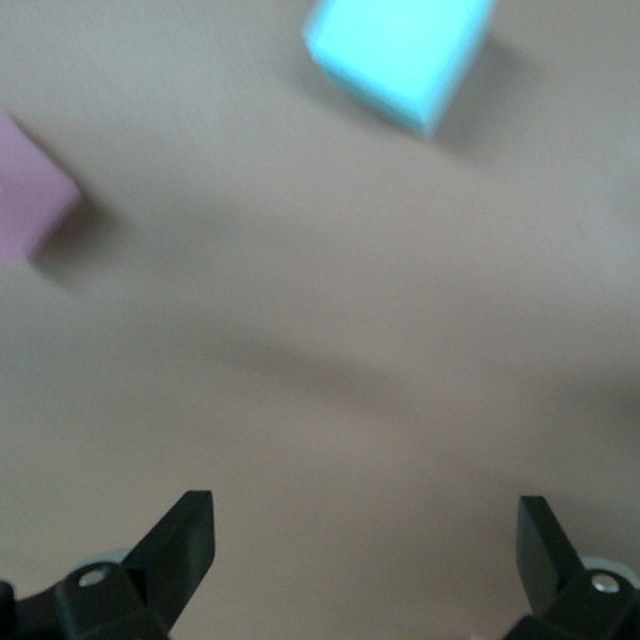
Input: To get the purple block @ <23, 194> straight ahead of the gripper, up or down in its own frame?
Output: up
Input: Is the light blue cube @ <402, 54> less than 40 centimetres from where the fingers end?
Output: yep
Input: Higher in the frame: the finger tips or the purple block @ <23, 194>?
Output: the purple block @ <23, 194>
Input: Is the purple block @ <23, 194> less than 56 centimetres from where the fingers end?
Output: yep
